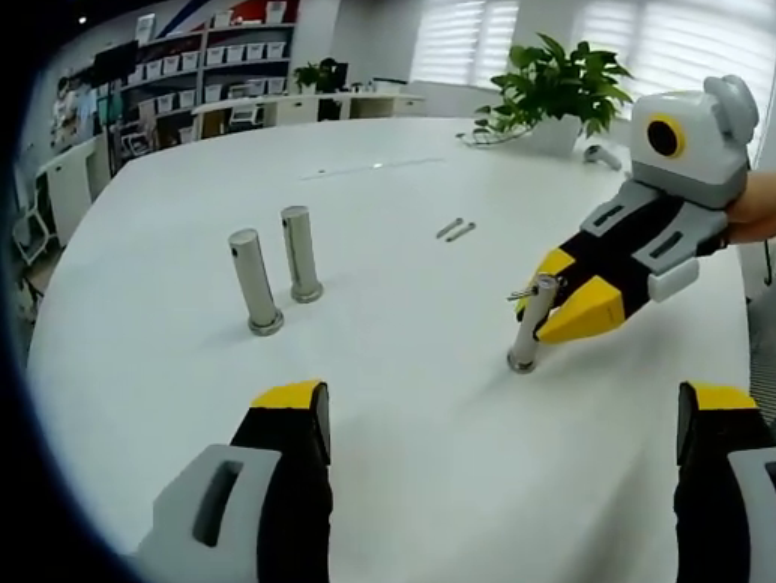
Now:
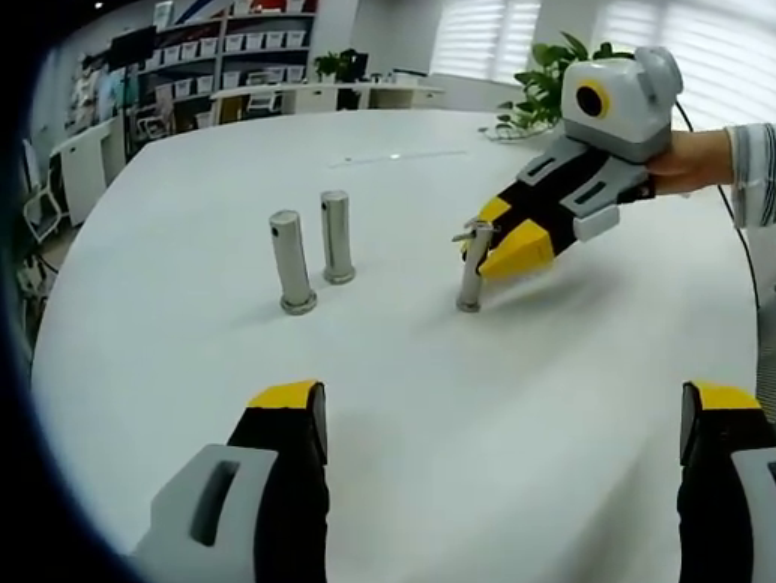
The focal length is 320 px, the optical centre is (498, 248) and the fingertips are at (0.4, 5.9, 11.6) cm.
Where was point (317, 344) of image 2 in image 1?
[286, 364]
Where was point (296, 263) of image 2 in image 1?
[259, 283]
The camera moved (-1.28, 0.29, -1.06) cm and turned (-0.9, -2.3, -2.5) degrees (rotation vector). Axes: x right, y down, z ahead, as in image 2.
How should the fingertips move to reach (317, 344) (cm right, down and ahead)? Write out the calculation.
Match in image 1: (286, 364)
Lens distortion: too large to triangulate
Estimated depth ≈ 16.1 cm
Right of the camera ≈ -10.8 cm
Down from the camera ≈ 5.7 cm
From the fingertips = (right, down, depth) − fingertips = (-10.8, 5.7, 16.1) − (0.4, 5.9, 11.6) = (-11.2, -0.2, 4.5) cm
If I closed now, would that point be between the fingertips? no
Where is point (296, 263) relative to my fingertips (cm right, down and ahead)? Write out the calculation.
Match in image 1: (259, 283)
Lens distortion: too large to triangulate
Estimated depth ≈ 16.6 cm
Right of the camera ≈ -12.3 cm
Down from the camera ≈ 0.9 cm
From the fingertips = (right, down, depth) − fingertips = (-12.3, 0.9, 16.6) − (0.4, 5.9, 11.6) = (-12.7, -5.0, 5.0) cm
If I closed now, would that point be between the fingertips? no
